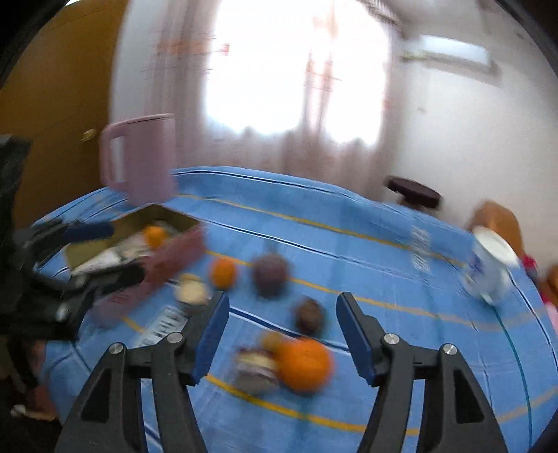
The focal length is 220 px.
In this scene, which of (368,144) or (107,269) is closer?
(107,269)

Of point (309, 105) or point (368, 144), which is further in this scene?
point (368, 144)

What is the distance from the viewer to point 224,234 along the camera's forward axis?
0.350 metres

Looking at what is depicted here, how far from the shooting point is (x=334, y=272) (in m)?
0.292

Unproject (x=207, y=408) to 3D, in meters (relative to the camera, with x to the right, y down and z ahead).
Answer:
(-0.058, 0.134, 0.123)

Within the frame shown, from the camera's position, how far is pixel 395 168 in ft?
7.099

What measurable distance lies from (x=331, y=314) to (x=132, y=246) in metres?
0.316

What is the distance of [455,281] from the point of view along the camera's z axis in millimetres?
285

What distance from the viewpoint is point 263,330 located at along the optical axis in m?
0.202

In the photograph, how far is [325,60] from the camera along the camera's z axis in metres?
1.108

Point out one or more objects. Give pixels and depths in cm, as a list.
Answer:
- small dark fruit (309, 315): 19.6 cm
- large orange (305, 364): 14.2 cm

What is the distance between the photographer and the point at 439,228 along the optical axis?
13.51 inches

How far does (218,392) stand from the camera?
138 millimetres

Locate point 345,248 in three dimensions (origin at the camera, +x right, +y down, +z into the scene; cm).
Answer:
(10.6, 1.5, 34.3)

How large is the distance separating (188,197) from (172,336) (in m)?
0.467

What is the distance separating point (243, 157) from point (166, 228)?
3.343 feet

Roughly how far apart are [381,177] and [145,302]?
8.337ft

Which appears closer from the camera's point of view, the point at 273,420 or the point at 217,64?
the point at 273,420
